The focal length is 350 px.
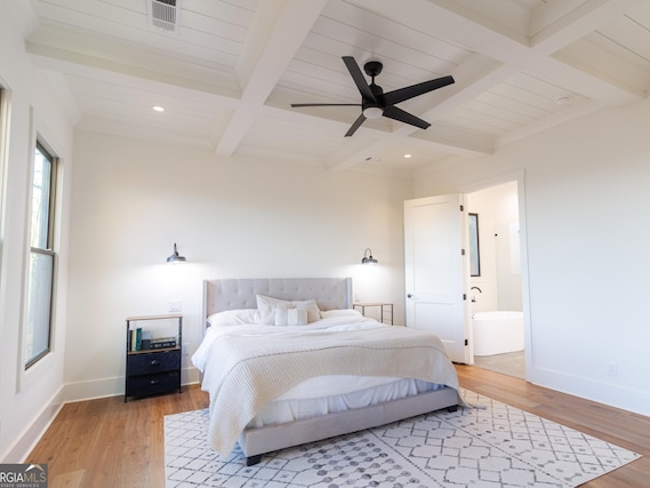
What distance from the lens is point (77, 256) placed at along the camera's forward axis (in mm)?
3835

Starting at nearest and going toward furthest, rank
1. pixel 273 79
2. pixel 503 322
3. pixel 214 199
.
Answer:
1. pixel 273 79
2. pixel 214 199
3. pixel 503 322

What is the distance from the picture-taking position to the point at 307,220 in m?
5.05

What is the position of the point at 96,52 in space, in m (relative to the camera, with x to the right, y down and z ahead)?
(-1.66, -1.40, 2.60)

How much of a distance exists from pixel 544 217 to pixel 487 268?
2942mm

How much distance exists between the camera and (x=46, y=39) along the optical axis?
8.21ft

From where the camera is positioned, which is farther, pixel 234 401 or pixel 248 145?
pixel 248 145

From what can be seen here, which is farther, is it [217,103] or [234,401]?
[217,103]

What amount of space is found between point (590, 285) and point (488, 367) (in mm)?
1804

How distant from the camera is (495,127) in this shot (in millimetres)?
4100

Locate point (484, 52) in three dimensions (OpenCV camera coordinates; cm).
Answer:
(112, -134, 237)

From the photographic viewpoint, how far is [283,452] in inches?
99.5

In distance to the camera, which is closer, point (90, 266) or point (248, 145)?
point (90, 266)

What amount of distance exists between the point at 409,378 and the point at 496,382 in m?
1.75

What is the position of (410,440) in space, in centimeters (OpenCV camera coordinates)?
(66, 151, 262)

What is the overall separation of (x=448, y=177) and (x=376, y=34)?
323cm

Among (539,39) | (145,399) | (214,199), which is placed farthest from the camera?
(214,199)

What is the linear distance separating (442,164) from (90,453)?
17.2 feet

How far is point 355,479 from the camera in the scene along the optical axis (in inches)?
84.6

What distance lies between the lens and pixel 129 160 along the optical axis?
4.12 metres

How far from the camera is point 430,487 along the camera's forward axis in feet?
6.71

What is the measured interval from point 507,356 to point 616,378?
2.09 meters

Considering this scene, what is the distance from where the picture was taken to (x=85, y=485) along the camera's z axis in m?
2.19
